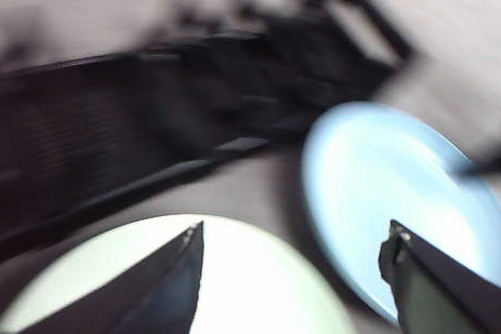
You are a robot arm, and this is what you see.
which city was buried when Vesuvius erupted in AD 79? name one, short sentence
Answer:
Pompeii was buried by the eruption of Vesuvius in AD 79.
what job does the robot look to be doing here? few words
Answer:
probably racking plates
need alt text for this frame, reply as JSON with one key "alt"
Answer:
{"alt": "Blurry wrist-camera view of a pale green plate, a light blue plate and a black rack, with dark gripper fingers at the bottom"}
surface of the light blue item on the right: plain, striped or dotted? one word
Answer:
Plain
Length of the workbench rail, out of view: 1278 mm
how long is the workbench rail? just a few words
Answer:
1278 mm
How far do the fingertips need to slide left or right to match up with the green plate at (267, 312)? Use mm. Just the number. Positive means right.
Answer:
-18
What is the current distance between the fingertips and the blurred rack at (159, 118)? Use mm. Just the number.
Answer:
243
